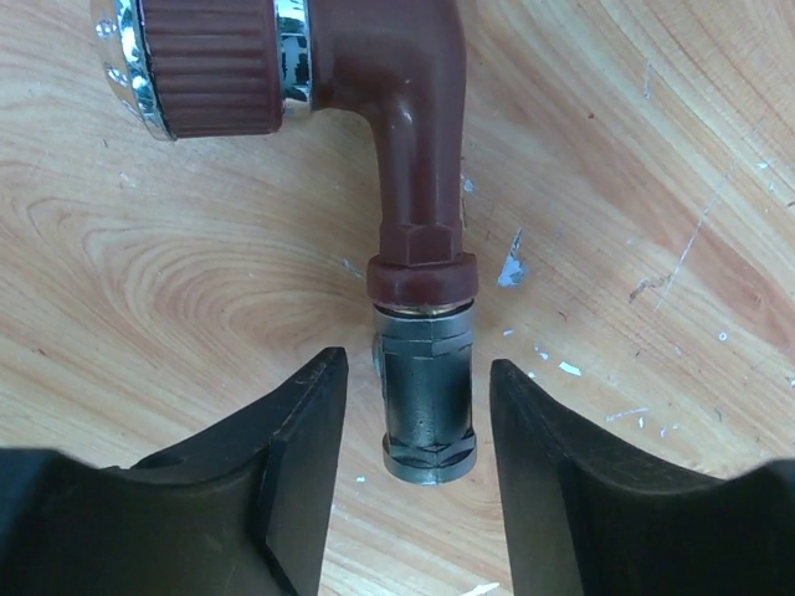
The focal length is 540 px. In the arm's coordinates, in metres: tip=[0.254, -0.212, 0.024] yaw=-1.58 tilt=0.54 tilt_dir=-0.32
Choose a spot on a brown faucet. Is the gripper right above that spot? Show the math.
Brown faucet: at (417, 186)
Where the gripper would land: (416, 370)
Gap right in the image ~ -0.002 m
Gap up in the image ~ 0.052 m
Image right, in the arm's axes = (cos(yaw), sin(yaw)) = (cos(-1.58), sin(-1.58)) = (-0.009, -1.000)
Image up, in the arm's axes = (-sin(yaw), cos(yaw)) = (1.000, -0.009)
Move = gap right * image right + gap up * image up = -0.002 * (-0.009, -1.000) + 0.052 * (1.000, -0.009) = (0.052, 0.002) m
New position = tip + move = (0.254, -0.212) + (0.052, 0.002) = (0.306, -0.210) m
Distance to move = sqrt(0.052**2 + 0.002**2) = 0.052 m
Lined up (within 0.02 m)? 0.052 >= 0.02, so no
